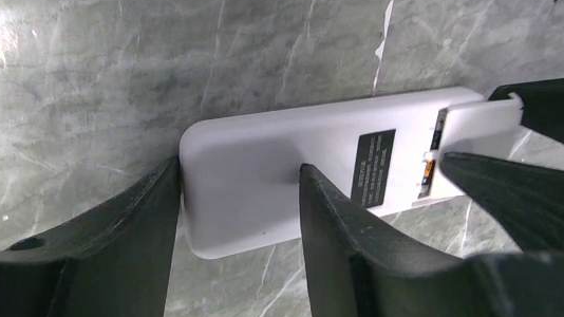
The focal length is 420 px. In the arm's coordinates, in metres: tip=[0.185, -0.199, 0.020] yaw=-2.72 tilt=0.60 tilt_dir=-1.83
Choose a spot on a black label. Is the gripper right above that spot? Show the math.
Black label: at (376, 146)
Going straight down, the gripper lands at: (242, 171)
Error right in the picture ≈ 0.053 m
Error up in the picture ≈ 0.004 m
Picture right, in the arm's axes = (cos(yaw), sin(yaw)) = (cos(-2.72), sin(-2.72)) = (-0.912, -0.409)
Picture up, in the arm's axes = (-sin(yaw), cos(yaw)) = (0.409, -0.912)
Move = error right × picture right + error up × picture up = 0.053 × (-0.912, -0.409) + 0.004 × (0.409, -0.912) = (-0.047, -0.025) m
Goal = tip + move = (0.185, -0.199) + (-0.047, -0.025) = (0.138, -0.224) m
Distance to move = √((-0.047)² + (-0.025)²) = 0.053 m
Lined up (within 0.02 m)? 0.053 ≥ 0.02, so no
